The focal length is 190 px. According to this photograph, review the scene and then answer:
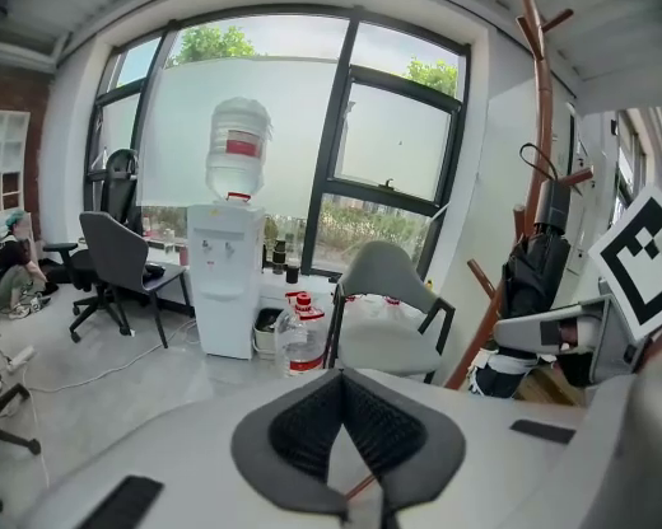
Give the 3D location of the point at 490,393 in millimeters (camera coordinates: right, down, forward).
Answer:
(169, 135, 141)

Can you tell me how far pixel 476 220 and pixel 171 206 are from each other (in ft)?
7.27

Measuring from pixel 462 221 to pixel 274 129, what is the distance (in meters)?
1.39

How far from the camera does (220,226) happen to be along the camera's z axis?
29.75 inches

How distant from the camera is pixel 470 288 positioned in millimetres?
915

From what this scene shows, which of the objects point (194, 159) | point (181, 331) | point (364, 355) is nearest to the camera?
point (364, 355)

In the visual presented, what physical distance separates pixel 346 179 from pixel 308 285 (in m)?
0.77

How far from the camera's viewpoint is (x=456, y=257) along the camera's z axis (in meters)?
1.09

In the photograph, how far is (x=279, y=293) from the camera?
119.3 centimetres

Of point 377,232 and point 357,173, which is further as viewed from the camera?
point 377,232

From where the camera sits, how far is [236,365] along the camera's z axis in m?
0.95

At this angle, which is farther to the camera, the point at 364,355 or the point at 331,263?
the point at 331,263

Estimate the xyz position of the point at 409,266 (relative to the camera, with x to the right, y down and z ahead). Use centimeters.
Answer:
(38.8, 0.7, 91.5)

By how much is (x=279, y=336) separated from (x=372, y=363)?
0.43 meters

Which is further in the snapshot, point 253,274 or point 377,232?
point 377,232

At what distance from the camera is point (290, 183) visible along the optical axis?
1.27 metres

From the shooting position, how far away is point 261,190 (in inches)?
50.80

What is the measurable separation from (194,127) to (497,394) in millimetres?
1972

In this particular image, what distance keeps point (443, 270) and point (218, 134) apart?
1.47 m

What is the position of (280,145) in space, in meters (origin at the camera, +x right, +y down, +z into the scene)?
(-0.343, -0.813, 1.194)

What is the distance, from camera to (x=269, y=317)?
44.64 inches

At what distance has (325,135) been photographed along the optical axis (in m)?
1.14

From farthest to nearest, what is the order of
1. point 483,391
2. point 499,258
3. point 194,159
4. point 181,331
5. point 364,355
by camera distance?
point 194,159
point 181,331
point 499,258
point 364,355
point 483,391
